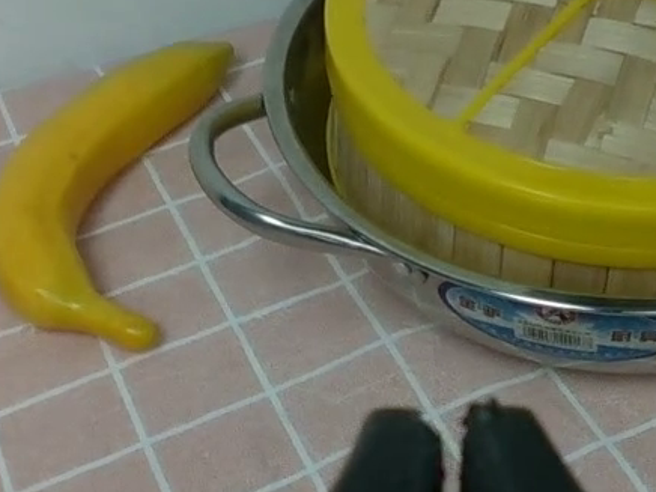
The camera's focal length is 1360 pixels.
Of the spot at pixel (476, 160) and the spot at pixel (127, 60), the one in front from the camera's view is the spot at pixel (476, 160).
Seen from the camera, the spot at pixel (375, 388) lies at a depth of 49 cm.
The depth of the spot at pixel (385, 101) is 45 cm.
